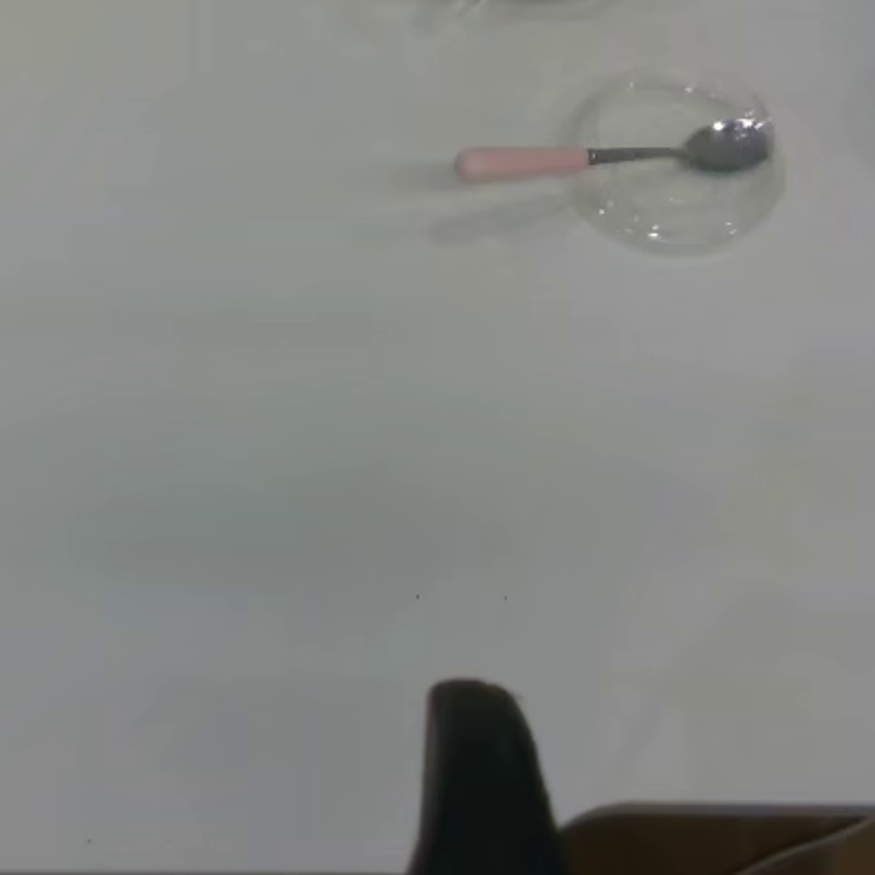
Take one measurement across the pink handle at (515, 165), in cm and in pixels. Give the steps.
Actual size ≈ 5.6 cm
Opposite edges: (455, 165), (587, 165)
Apparent size = 587 − 455 = 132 px
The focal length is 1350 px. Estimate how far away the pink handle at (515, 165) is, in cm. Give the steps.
Distance = focal length × actual size ÷ apparent size = 1350 × 5.6 ÷ 132 = 57.3 cm
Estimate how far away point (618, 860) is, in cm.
139.8
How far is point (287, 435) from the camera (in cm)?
52.1
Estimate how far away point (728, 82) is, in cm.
59.2
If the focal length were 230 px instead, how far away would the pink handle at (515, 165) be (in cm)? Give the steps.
Distance = focal length × actual size ÷ apparent size = 230 × 5.6 ÷ 132 = 9.8 cm
